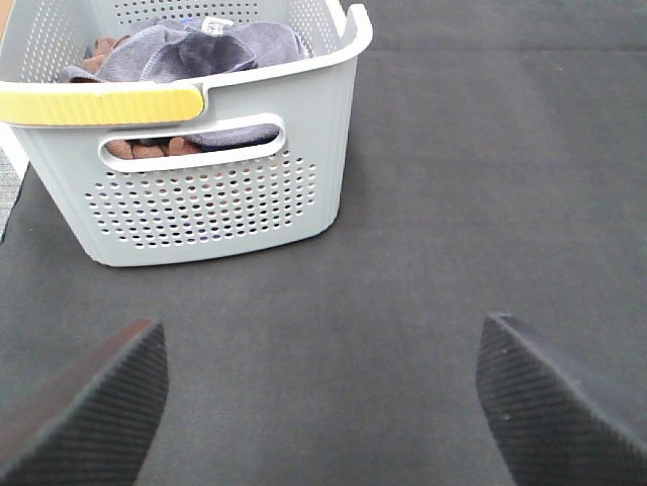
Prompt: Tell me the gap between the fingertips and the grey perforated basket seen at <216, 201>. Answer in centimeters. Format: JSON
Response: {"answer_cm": 27.7}

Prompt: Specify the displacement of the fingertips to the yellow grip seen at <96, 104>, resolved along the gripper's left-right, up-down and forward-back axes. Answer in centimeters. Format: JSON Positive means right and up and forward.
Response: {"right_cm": -12.7, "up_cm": 3.2, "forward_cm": 19.5}

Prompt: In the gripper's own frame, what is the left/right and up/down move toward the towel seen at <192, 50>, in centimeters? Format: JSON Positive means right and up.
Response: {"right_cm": -11.7, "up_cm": 5.5}

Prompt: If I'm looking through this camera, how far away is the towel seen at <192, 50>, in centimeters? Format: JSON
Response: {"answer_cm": 47.9}

